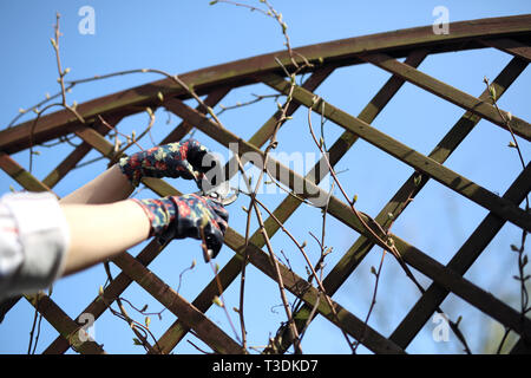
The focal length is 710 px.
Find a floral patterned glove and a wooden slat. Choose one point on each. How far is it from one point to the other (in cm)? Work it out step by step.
Floral patterned glove: pixel (187, 219), depth ≈ 117.3 cm
Wooden slat: pixel (263, 262), depth ≈ 153.7 cm
Difference in the image plane ≈ 16.7 cm
Depth difference = 153.7 - 117.3 = 36.4 cm
Total distance = √(difference in the image plane² + depth difference²) = √(16.7² + 36.4²) = 40.0 cm
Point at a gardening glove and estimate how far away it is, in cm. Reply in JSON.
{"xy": [166, 162], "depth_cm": 134.3}
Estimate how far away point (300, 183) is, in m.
1.589
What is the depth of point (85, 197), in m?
1.299
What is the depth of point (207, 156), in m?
1.420
